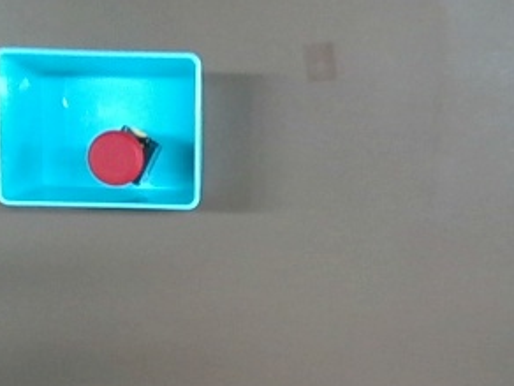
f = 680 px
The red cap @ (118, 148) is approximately 3.9 centimeters in width.
